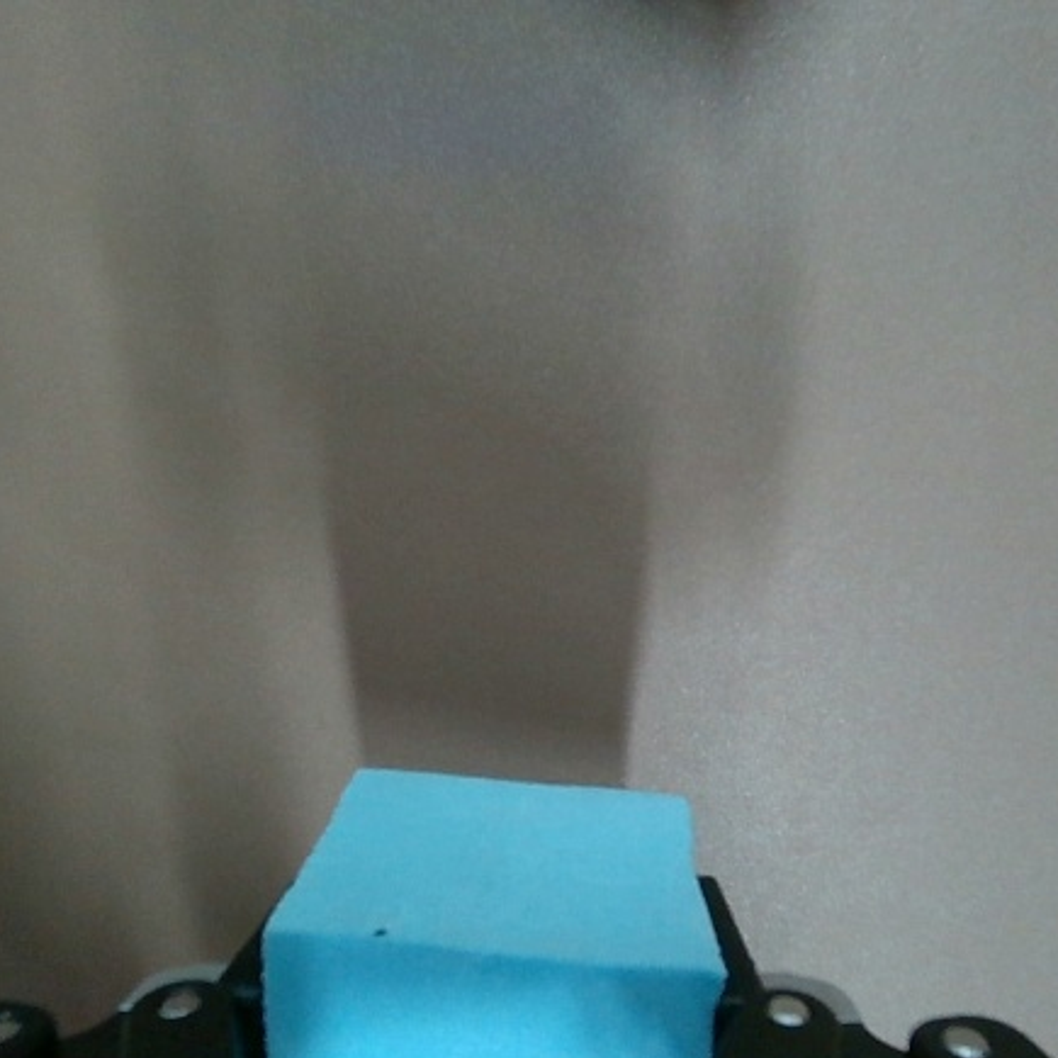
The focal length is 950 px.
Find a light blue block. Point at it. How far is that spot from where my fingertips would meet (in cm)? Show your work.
Where the fingertips would meet: at (508, 950), depth ≈ 16.4 cm
Light blue block: at (492, 961), depth ≈ 11.8 cm
Forward = object depth - fingertip depth = 11.8 - 16.4 = -4.6 cm
Right of the fingertips ≈ 0.1 cm
Down from the fingertips ≈ -1.6 cm
Straight-line distance = √(forward² + right² + down²) = √((-4.6)² + 0.1² + (-1.6)²) = 4.9 cm
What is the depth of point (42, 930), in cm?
25.4
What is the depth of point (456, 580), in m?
0.219
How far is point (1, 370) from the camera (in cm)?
21.4
